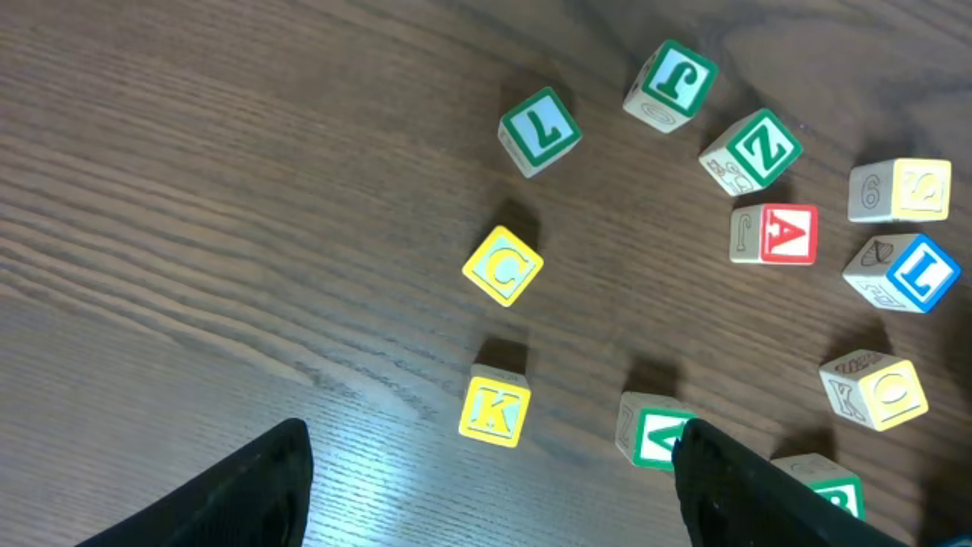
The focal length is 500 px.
**Question:** Suppose the yellow cube located at <504, 265> and the block located at <902, 272> trade spots. Would the yellow cube located at <504, 265> then be the one farther left in the image?
**Answer:** no

**Question:** If the block located at <902, 272> swapped spots with whatever lies at the centre of the frame, would the centre item head left or right?
**Answer:** right

